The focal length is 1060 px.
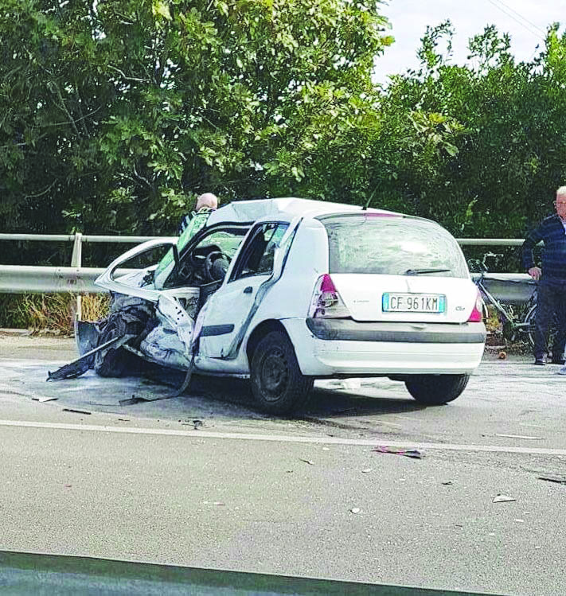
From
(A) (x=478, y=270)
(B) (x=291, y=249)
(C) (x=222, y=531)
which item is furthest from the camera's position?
(A) (x=478, y=270)

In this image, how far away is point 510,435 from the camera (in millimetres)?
6859

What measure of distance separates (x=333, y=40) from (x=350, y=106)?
1119 mm

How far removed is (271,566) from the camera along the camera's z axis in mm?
3953

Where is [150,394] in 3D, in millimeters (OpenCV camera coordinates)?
(-1061, 769, 8453)

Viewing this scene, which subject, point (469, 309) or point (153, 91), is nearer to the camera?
point (469, 309)

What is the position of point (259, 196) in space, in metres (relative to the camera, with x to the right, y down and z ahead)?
(-0.33, -1.44, 14.94)

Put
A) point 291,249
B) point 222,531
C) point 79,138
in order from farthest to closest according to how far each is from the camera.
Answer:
point 79,138, point 291,249, point 222,531

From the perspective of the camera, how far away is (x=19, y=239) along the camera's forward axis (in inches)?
585

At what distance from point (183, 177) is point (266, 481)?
9949 millimetres

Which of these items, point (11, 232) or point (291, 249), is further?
point (11, 232)

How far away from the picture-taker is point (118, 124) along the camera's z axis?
45.1ft

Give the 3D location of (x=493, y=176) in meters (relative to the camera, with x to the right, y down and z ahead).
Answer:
(2.84, -1.64, 14.30)

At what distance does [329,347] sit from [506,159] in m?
7.76

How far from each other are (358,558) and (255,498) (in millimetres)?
1076

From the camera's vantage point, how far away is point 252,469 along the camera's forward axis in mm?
5730

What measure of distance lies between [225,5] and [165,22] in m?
0.82

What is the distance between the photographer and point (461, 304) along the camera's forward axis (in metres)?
7.72

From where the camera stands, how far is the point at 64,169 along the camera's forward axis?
1520 cm

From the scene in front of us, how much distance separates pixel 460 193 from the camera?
14633mm

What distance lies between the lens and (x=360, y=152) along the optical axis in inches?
580

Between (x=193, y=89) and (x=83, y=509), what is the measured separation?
1024 centimetres

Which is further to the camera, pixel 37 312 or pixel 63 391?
pixel 37 312
